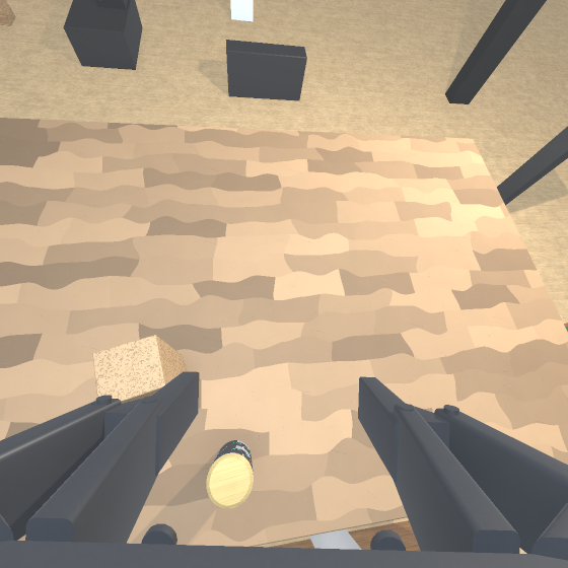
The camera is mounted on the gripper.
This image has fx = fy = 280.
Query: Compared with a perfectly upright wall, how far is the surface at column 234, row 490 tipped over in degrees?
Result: 90
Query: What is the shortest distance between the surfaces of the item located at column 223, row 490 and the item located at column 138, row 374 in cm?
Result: 9.8
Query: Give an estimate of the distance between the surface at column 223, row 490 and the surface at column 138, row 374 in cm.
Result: 16.0
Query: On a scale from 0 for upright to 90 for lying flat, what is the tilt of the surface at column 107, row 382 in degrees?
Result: 90
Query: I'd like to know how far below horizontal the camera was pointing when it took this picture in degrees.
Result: 66
